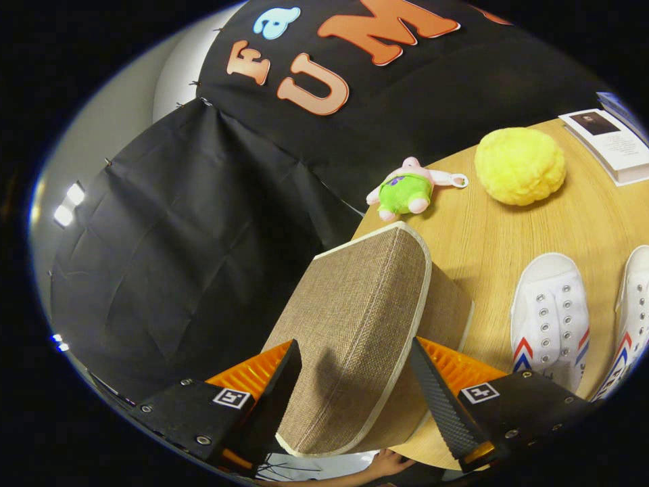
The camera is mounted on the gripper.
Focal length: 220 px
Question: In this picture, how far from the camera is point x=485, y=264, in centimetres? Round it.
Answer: 27 centimetres

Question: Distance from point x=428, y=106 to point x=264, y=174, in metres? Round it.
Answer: 0.84 metres

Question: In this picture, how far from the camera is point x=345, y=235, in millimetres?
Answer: 1121 millimetres

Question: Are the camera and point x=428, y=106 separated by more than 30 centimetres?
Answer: yes

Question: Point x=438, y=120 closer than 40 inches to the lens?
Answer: yes

